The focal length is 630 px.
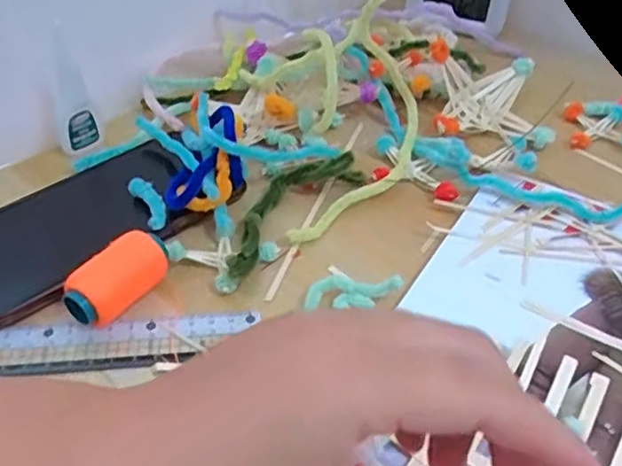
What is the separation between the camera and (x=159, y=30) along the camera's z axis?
464 mm

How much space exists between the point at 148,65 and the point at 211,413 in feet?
1.254

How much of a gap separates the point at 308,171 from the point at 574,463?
0.824ft

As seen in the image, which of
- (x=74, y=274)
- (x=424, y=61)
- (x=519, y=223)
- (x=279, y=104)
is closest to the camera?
(x=74, y=274)

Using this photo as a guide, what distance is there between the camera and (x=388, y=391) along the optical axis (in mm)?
158

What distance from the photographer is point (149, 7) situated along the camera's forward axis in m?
0.431

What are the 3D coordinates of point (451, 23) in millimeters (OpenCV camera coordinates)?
(115, -172, 517)

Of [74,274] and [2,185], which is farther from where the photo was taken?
[2,185]

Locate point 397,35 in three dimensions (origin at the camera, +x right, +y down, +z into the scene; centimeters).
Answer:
(7.1, -16.1, 51.6)

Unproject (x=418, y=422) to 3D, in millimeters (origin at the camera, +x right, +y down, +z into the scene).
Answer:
(27, 48, 160)

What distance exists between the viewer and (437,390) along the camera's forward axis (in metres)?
0.160

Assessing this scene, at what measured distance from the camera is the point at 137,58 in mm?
462

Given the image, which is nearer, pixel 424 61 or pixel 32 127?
pixel 32 127

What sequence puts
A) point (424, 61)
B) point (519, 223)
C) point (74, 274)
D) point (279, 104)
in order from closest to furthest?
point (74, 274) < point (519, 223) < point (279, 104) < point (424, 61)

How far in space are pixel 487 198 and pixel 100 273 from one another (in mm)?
228

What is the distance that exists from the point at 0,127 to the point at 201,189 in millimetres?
135

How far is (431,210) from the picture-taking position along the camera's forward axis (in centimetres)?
38.8

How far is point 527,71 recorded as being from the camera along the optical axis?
468mm

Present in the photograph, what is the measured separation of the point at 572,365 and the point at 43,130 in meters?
0.349

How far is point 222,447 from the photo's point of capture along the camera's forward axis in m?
0.155

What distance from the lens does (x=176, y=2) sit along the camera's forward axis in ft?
1.493

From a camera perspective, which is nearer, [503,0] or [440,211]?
[440,211]
